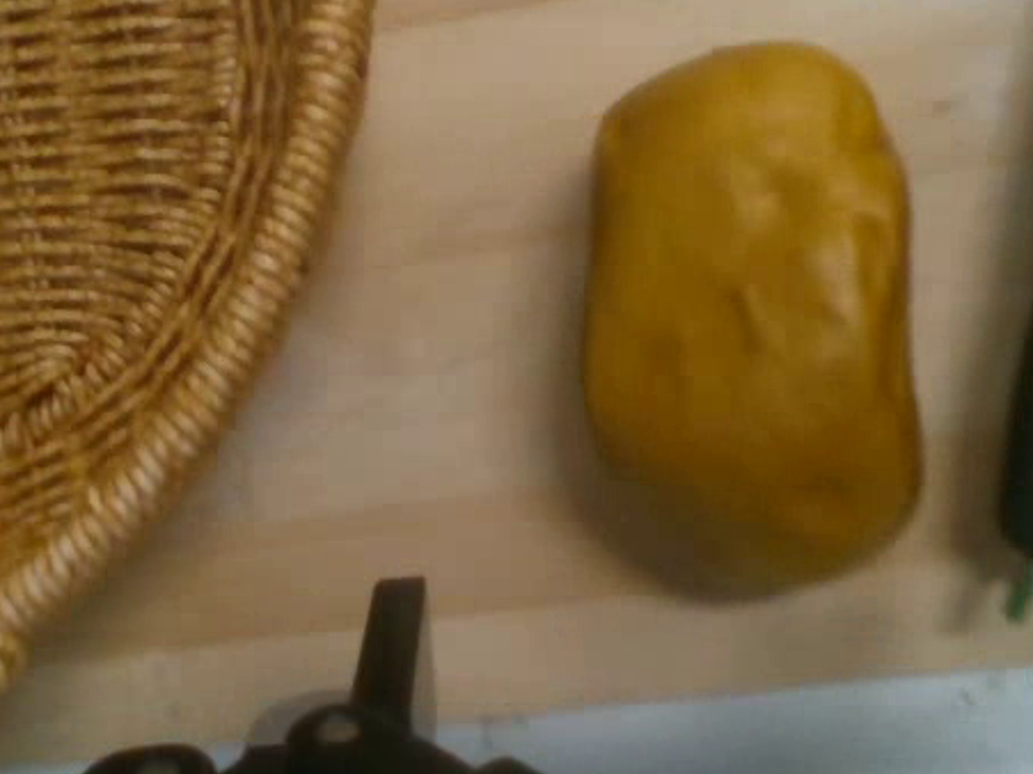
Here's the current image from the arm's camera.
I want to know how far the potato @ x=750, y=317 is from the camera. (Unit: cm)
The depth of the potato @ x=750, y=317 is 22.1 centimetres.
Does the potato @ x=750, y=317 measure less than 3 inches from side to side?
yep
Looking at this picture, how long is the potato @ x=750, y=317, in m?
Measured end to end, the potato @ x=750, y=317 is approximately 0.093 metres.
